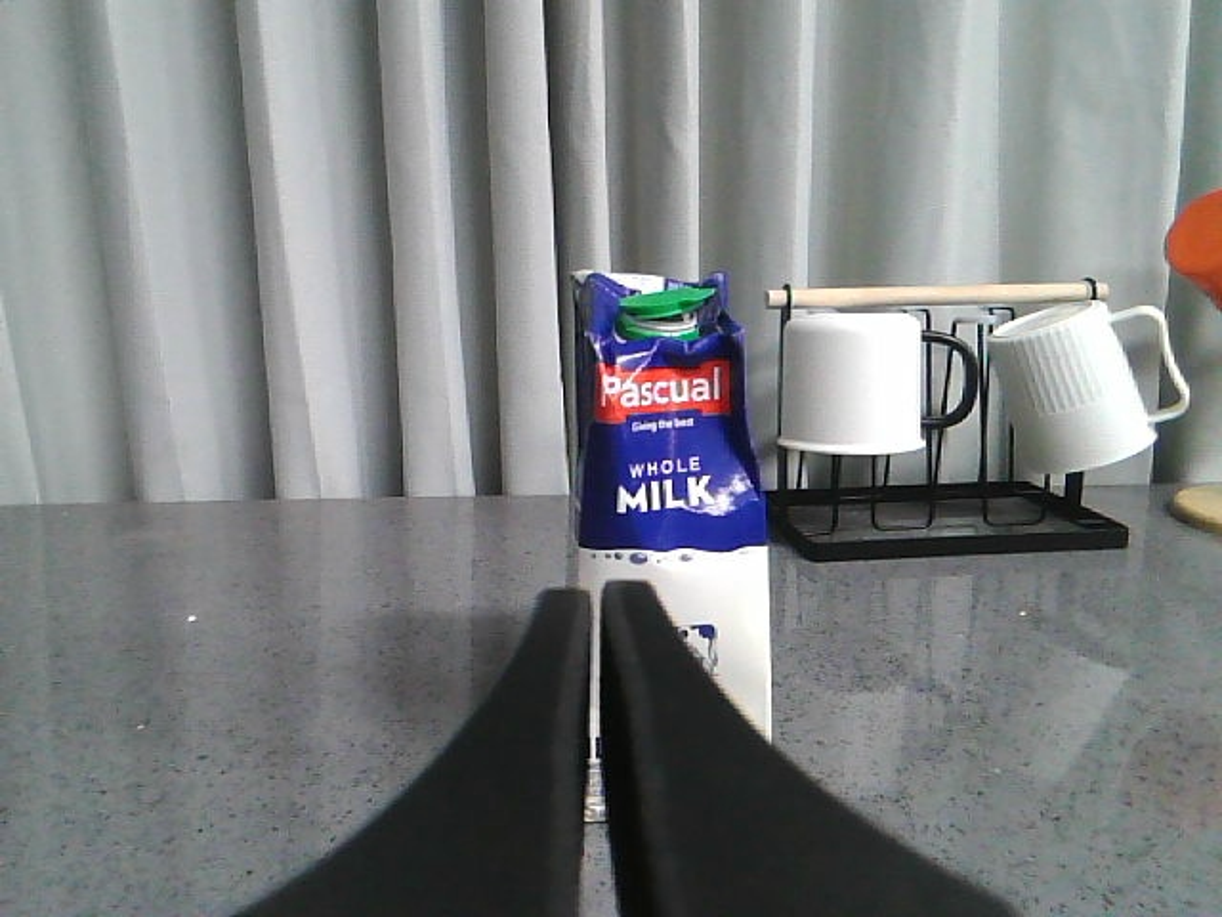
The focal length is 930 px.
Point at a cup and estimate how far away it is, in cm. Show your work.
Pixel: (1079, 419)
Endpoints: (1071, 304), (1111, 461)
Apparent size = √((1111 − 1071)² + (461 − 304)²) = 162 px
True size ≈ 10.8 cm
Distance = focal length × true size / apparent size = 930 × 10.8 / 162 = 62.0 cm
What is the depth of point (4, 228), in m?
0.74
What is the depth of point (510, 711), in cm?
8.5
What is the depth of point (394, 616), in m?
0.53
